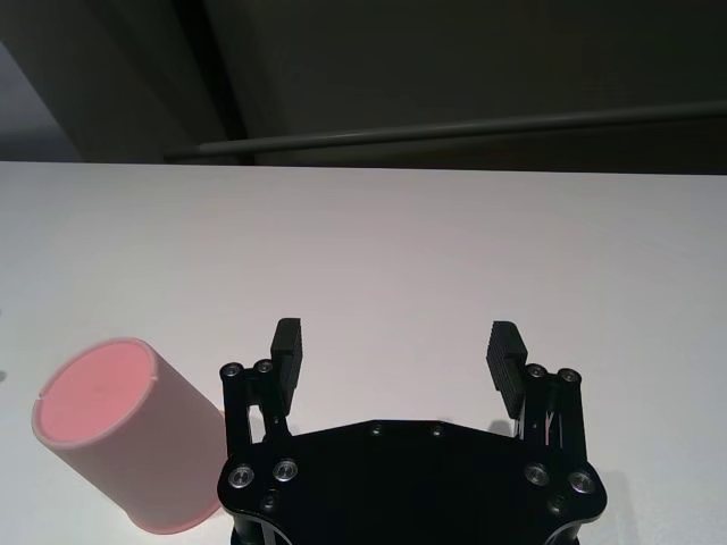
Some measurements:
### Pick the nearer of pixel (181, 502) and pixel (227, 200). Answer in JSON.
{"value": "pixel (181, 502)"}

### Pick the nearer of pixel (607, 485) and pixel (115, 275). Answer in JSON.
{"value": "pixel (607, 485)"}

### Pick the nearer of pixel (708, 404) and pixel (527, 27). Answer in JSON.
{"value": "pixel (708, 404)"}

